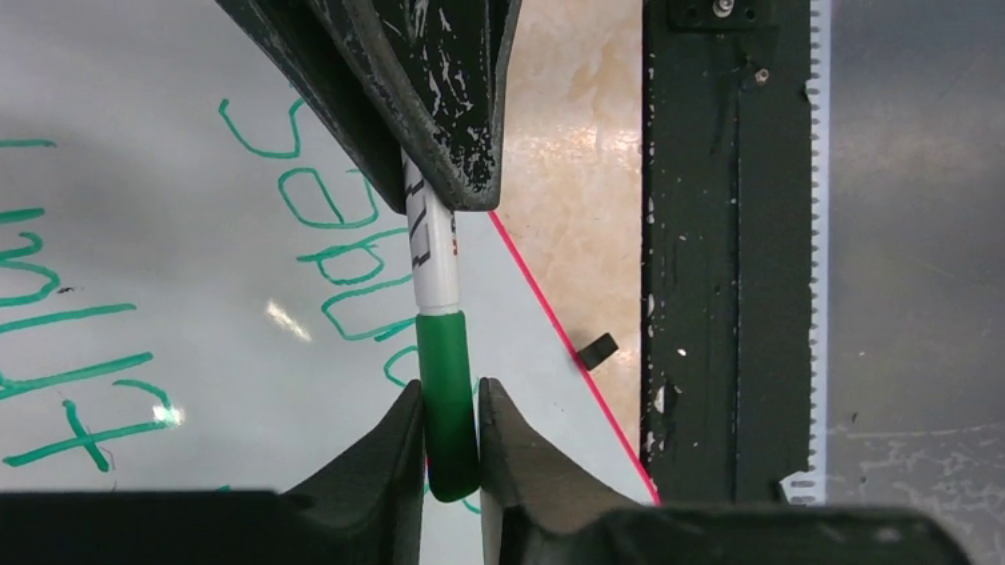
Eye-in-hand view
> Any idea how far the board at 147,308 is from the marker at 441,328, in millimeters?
Straight line: 134 millimeters.
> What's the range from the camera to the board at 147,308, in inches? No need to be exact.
8 inches.
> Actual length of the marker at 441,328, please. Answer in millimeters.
It comes to about 69 millimeters.
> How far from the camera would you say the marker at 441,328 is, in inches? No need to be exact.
Somewhere near 5 inches.
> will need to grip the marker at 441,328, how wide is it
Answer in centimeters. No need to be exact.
Somewhere near 1 centimeter.
